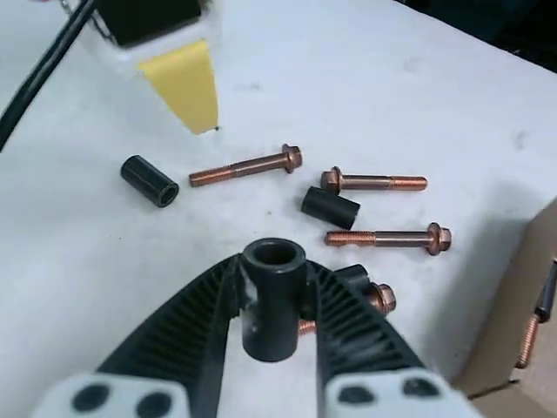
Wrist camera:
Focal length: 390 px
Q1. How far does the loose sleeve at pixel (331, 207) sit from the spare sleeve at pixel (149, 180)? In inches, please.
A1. Approx. 4.2 inches

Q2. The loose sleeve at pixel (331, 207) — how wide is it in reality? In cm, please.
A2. Approx. 1.6 centimeters

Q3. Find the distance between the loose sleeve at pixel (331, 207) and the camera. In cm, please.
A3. Approx. 23.4 centimeters

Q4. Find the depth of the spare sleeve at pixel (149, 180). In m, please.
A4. Approx. 0.229 meters

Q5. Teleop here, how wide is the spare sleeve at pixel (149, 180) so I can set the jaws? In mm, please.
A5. Approx. 17 millimeters

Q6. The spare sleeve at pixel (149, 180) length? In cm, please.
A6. Approx. 3.5 centimeters

